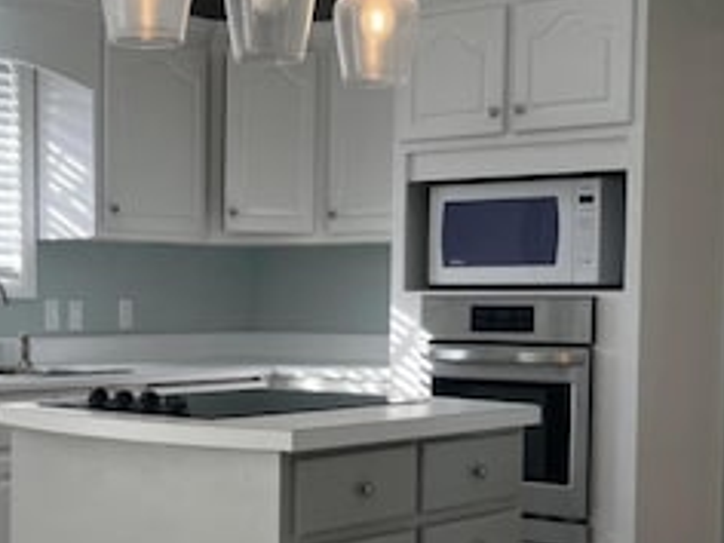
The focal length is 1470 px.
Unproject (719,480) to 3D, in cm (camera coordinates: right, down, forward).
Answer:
(117, 69, 507)

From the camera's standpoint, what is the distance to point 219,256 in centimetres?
609

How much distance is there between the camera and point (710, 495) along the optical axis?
499cm

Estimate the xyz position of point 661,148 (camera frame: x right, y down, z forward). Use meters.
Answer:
(0.90, -0.37, 4.71)

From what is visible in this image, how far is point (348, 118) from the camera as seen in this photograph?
18.4 feet

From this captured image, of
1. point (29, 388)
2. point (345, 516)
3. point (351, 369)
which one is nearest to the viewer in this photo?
point (345, 516)

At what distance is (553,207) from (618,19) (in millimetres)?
596

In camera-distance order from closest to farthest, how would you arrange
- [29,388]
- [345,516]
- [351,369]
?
[345,516], [29,388], [351,369]

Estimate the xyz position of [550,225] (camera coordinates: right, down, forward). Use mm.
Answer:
(582, -142, 4774)

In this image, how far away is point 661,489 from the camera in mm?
4730

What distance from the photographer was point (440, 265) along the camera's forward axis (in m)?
5.02

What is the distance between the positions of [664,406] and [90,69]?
2236mm

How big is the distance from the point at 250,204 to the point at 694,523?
6.37 ft

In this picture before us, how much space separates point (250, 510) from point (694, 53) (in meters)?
2.70

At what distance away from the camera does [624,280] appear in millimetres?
4656

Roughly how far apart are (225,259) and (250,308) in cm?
25

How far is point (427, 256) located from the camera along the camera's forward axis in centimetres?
510

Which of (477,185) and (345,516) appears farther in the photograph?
(477,185)

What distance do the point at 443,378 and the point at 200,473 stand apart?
2.22 metres

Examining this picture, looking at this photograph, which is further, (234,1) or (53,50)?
(53,50)

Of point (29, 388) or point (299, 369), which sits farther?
point (299, 369)

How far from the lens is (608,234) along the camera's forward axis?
4699mm

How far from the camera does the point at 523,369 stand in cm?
477
